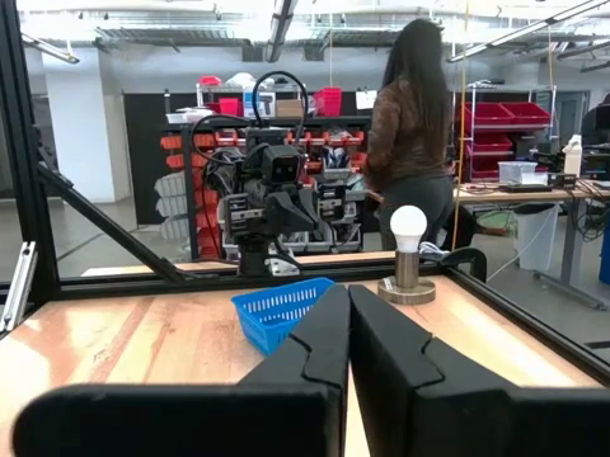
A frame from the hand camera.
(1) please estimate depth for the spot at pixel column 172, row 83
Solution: 4.75 m
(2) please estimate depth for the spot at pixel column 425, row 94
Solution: 1.41 m
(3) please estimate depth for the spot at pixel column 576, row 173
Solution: 2.49 m
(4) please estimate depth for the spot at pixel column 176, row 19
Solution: 4.31 m
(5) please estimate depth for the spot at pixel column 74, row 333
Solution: 0.58 m
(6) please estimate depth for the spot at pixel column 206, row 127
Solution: 2.47 m
